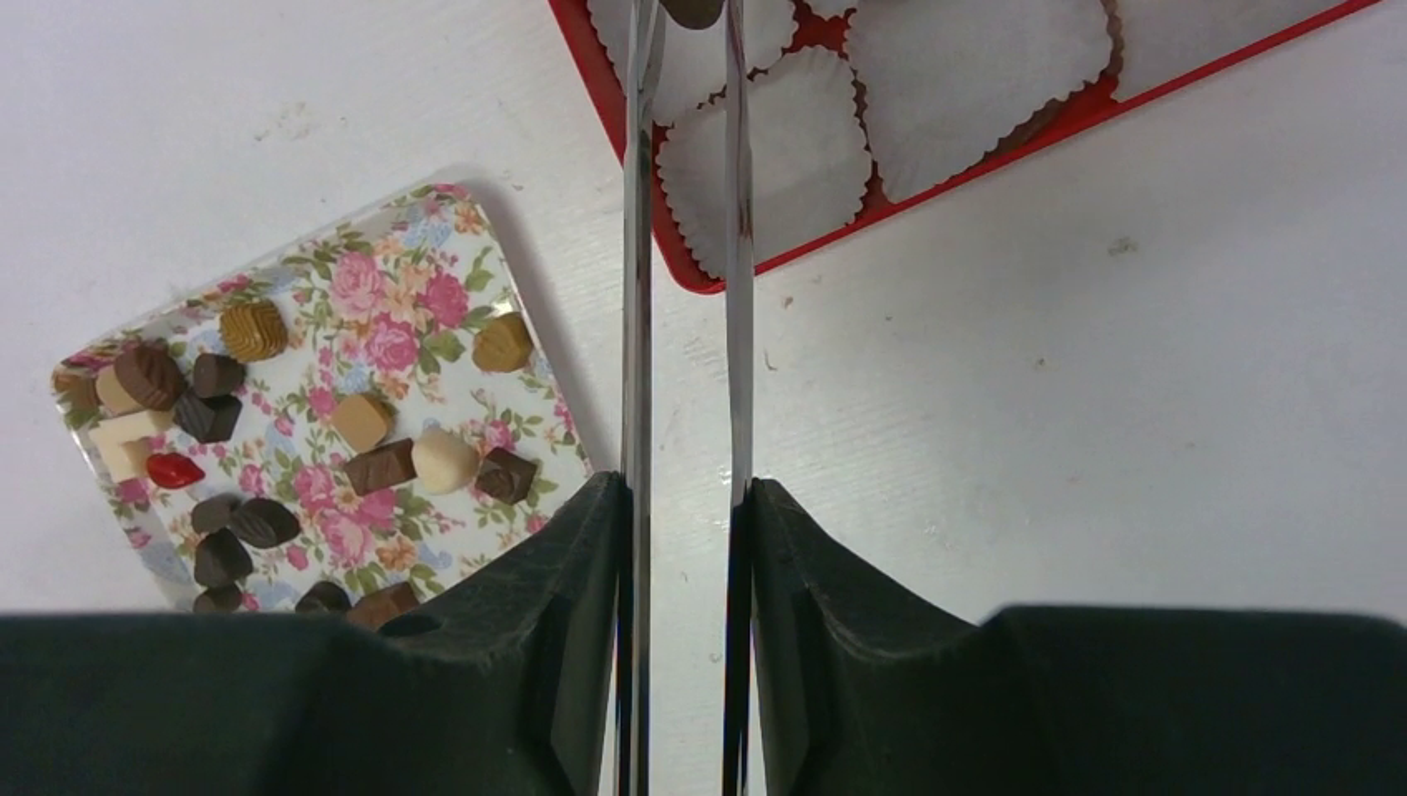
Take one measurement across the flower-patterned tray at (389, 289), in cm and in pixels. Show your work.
Physical span ~ 17.9 cm
Opposite edges: (250, 268), (404, 579)
Apparent span = sqrt((404 - 250)**2 + (579 - 268)**2) = 347 px
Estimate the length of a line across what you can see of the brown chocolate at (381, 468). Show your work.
Physical span ~ 3.4 cm
Opposite edges: (349, 480), (412, 457)
Apparent span = sqrt((412 - 349)**2 + (480 - 457)**2) = 67 px
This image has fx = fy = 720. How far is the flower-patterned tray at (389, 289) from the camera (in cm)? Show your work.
Depth = focal length * physical span / apparent span = 720 * 17.9 / 347 = 37.1 cm
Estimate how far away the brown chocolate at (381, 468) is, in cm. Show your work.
Depth = focal length * physical span / apparent span = 720 * 3.4 / 67 = 36.5 cm
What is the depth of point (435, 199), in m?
0.324
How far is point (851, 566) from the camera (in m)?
0.093
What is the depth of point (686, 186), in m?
0.289
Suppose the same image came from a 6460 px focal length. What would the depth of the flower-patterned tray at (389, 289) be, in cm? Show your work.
Depth = focal length * physical span / apparent span = 6460 * 17.9 / 347 = 333.2 cm
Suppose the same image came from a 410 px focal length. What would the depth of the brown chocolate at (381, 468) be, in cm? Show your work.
Depth = focal length * physical span / apparent span = 410 * 3.4 / 67 = 20.8 cm
